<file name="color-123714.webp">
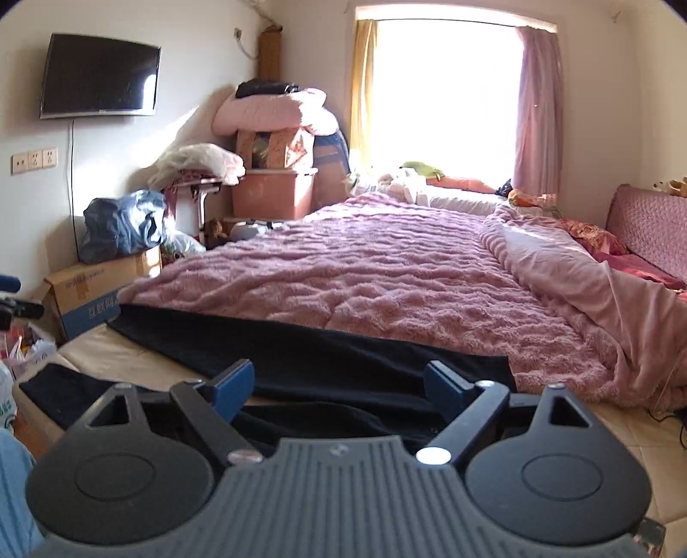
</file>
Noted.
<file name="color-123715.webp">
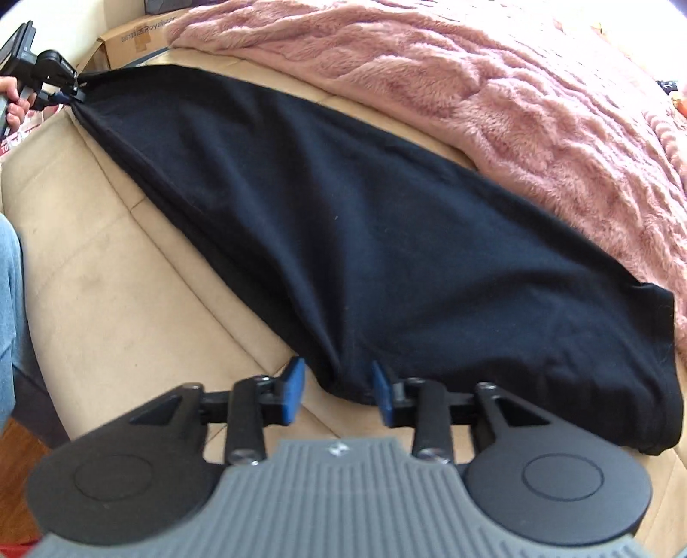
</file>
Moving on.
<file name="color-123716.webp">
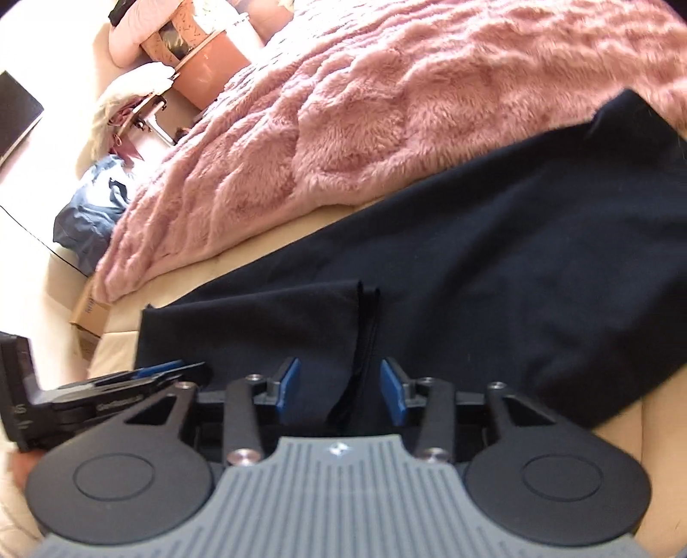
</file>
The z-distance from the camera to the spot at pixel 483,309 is 0.16 metres.
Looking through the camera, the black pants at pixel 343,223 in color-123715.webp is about 0.22 metres away.
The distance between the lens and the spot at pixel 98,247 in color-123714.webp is 1.15 metres.
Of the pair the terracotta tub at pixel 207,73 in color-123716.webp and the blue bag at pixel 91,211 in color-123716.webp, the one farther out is the terracotta tub.
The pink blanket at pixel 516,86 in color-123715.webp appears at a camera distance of 0.31 metres.
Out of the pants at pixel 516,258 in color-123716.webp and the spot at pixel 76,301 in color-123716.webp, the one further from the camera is the spot at pixel 76,301 in color-123716.webp.
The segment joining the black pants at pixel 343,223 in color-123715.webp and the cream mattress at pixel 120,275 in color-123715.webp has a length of 0.18 metres.
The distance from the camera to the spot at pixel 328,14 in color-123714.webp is 1.99 metres.
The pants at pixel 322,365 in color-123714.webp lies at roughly 0.57 metres from the camera.
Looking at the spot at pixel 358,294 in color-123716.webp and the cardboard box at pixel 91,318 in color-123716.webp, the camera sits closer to the spot at pixel 358,294 in color-123716.webp.
